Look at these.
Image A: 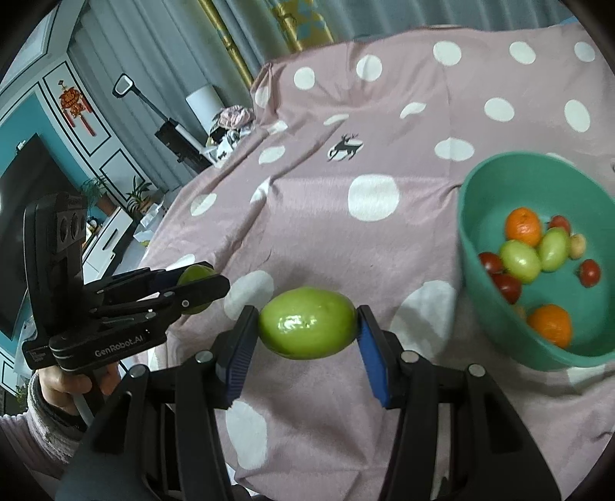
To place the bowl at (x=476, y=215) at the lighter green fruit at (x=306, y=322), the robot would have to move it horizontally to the left in the image.
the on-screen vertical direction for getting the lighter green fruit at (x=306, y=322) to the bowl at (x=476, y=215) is up
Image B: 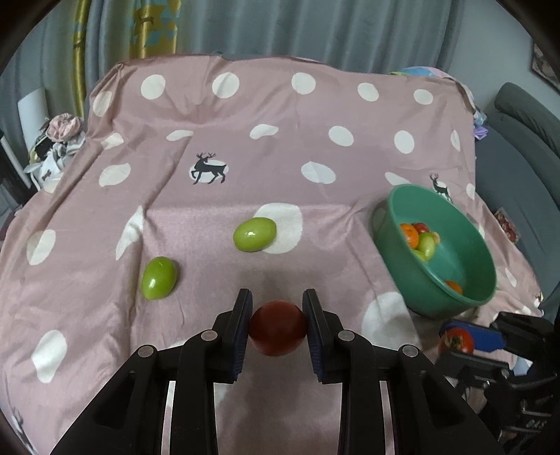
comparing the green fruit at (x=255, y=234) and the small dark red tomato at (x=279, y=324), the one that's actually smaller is the small dark red tomato.
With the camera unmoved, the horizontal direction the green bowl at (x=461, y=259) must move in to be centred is left.
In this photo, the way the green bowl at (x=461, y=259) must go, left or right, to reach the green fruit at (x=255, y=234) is left.
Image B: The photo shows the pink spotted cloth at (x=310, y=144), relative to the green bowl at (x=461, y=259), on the left.
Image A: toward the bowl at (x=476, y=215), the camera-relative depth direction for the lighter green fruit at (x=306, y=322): farther
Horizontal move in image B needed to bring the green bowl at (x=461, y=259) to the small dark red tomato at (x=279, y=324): left.
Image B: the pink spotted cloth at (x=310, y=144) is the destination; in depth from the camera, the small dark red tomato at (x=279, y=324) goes farther
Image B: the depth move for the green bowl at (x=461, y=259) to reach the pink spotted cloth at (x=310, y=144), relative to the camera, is farther
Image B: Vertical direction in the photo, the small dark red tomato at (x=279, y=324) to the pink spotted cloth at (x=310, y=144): up.
